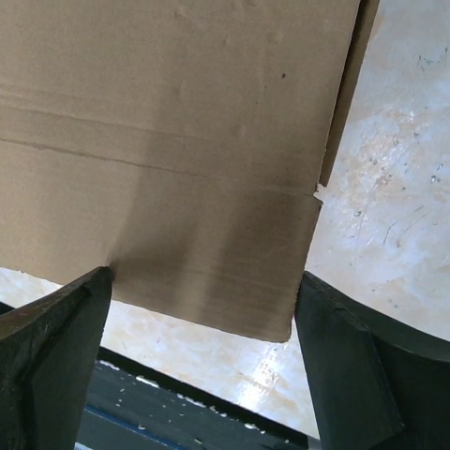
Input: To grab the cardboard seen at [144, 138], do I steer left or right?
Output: Left
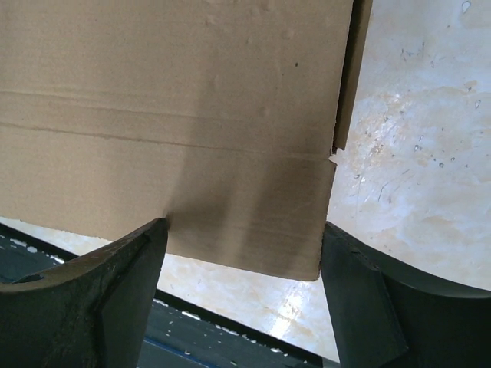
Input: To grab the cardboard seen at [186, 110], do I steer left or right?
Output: Left
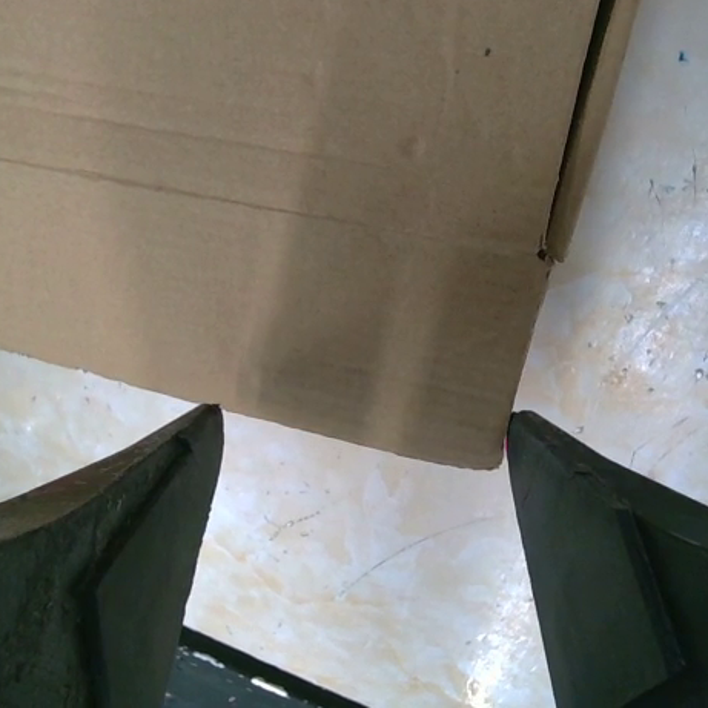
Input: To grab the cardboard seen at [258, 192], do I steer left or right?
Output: Left
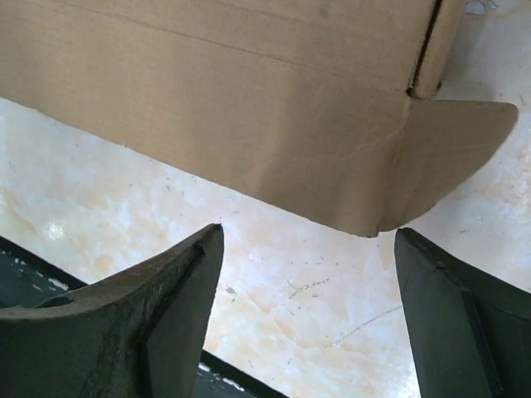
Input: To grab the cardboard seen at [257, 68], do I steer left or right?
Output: Left
